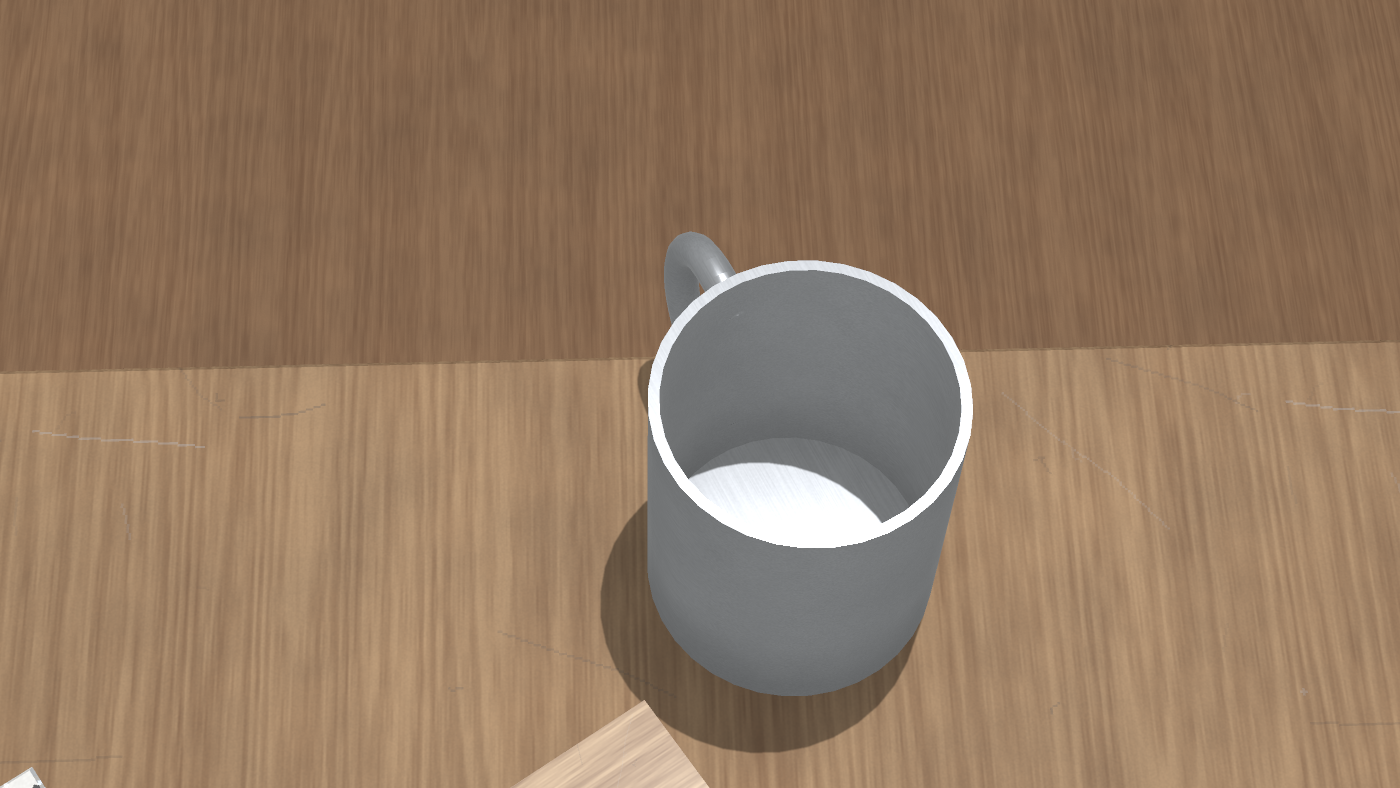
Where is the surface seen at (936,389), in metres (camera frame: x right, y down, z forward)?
(0.064, -0.001, 0.681)

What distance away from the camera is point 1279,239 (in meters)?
1.737

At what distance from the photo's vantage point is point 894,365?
698mm

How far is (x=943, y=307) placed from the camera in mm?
1706

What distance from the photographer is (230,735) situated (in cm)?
71.5

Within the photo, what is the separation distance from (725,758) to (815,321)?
12.7 centimetres

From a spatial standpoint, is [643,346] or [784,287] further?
[643,346]

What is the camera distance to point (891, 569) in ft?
2.167

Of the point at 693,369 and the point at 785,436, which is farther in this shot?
the point at 785,436

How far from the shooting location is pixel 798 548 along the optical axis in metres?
0.634

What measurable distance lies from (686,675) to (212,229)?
1068 millimetres

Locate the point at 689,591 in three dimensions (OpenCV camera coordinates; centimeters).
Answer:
(-0.3, 5.4, 69.0)

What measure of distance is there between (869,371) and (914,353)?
0.095 feet

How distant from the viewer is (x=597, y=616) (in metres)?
0.734

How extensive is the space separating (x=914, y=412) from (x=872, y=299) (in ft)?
0.147

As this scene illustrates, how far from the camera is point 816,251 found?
1.725 metres

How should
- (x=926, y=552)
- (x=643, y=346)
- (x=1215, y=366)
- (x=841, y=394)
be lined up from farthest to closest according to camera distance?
1. (x=643, y=346)
2. (x=1215, y=366)
3. (x=841, y=394)
4. (x=926, y=552)
